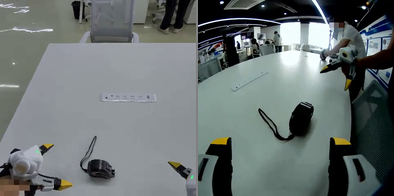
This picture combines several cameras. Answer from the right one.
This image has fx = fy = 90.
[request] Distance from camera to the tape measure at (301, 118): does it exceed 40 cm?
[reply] No.
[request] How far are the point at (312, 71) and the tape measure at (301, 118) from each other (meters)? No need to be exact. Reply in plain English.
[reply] The Euclidean distance from the point at (312, 71) to the tape measure at (301, 118) measures 0.57 m.
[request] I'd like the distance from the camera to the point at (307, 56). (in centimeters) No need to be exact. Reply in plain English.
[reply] From the lens, the point at (307, 56) is about 135 cm away.
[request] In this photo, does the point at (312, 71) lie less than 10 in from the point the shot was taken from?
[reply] No.
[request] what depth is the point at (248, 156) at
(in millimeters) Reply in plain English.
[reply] The depth of the point at (248, 156) is 160 mm.
